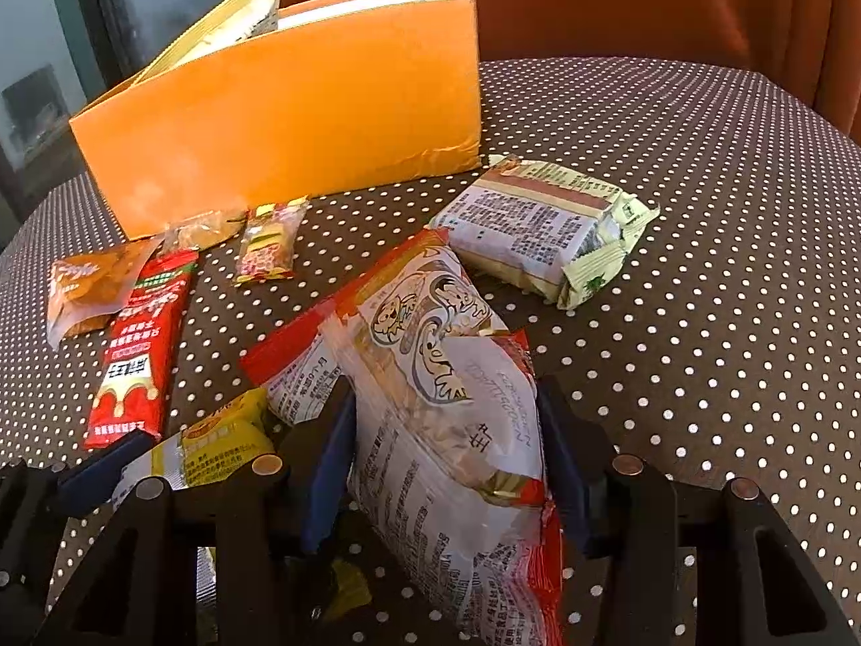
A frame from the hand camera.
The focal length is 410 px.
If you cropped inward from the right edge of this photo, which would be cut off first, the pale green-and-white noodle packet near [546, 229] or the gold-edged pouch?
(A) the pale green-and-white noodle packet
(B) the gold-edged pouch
A
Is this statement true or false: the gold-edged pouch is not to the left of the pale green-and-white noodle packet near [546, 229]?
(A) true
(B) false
B
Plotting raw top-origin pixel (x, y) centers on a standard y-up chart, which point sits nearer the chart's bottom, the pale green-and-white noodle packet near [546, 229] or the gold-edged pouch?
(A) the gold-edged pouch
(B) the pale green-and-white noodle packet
A
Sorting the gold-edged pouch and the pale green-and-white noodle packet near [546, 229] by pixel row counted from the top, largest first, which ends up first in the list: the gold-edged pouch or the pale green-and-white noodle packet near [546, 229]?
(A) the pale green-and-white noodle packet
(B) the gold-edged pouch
A
